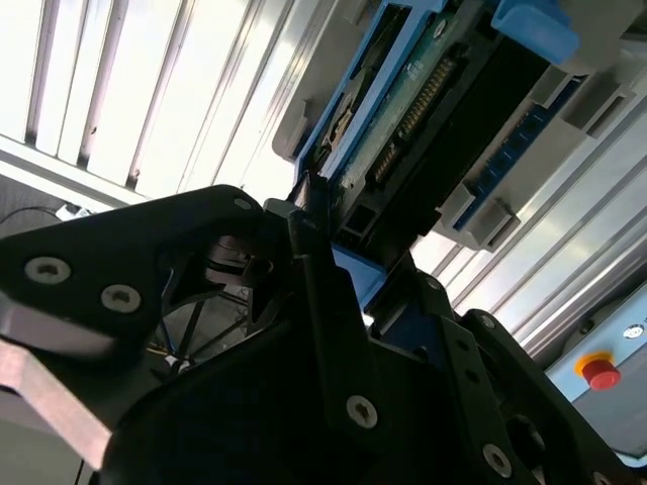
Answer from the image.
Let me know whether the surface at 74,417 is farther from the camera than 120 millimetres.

No.

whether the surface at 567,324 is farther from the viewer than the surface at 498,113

Yes.

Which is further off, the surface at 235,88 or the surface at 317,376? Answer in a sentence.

Looking at the surface at 235,88 and the surface at 317,376, the one further back is the surface at 235,88.

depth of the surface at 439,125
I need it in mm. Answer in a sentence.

The distance between the lens and the surface at 439,125 is 109 millimetres.

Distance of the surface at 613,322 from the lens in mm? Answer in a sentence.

From the lens, the surface at 613,322 is about 368 millimetres away.

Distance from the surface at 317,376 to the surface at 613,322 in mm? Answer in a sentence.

From the surface at 613,322 to the surface at 317,376 it is 408 millimetres.

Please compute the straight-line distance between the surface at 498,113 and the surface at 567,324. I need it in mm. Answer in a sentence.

Taking depth into account, the surface at 498,113 and the surface at 567,324 are 395 millimetres apart.

